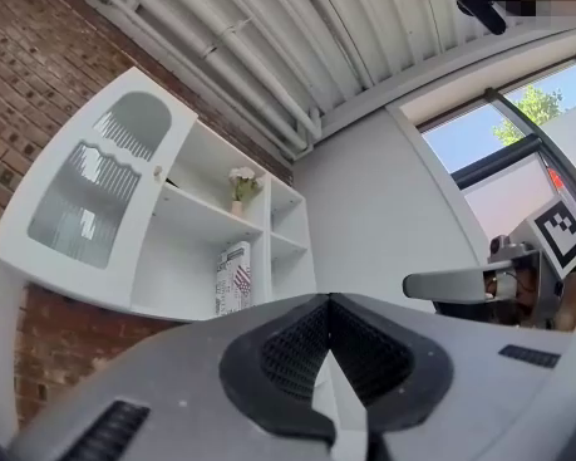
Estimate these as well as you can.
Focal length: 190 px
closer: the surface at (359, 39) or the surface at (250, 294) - The surface at (250, 294)
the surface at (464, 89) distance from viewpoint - 0.962 m
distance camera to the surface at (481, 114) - 0.953 m
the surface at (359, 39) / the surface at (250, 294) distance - 1.982 m
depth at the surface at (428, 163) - 0.995 m
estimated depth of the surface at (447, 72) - 0.932 m
